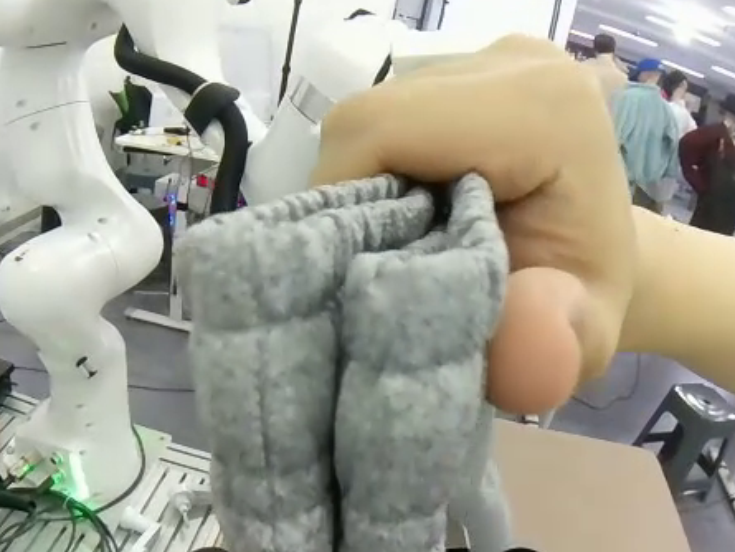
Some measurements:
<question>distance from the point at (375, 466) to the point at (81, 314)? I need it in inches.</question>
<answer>Approximately 26.4 in.</answer>
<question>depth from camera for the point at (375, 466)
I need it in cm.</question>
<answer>I'd estimate 6.7 cm.</answer>
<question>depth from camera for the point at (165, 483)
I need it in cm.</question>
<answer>Around 81.5 cm.</answer>
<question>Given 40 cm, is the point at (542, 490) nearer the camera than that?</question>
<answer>No.</answer>
